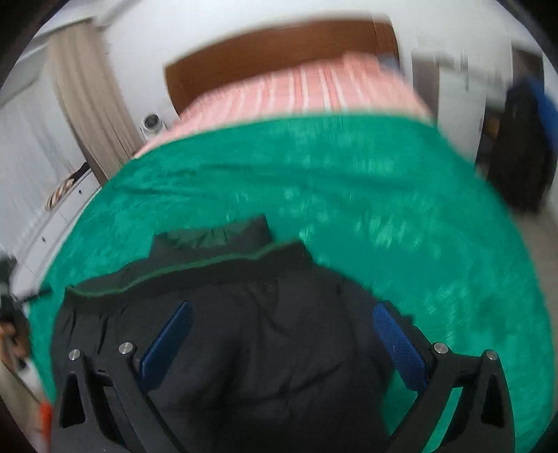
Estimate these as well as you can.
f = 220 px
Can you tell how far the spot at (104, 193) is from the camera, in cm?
69.9 cm
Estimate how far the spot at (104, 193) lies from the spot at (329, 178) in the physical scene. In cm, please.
93.1 cm
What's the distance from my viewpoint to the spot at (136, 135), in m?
1.713 m
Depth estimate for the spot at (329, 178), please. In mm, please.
409 mm
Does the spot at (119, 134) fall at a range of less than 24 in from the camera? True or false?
false
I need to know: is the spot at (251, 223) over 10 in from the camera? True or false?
true
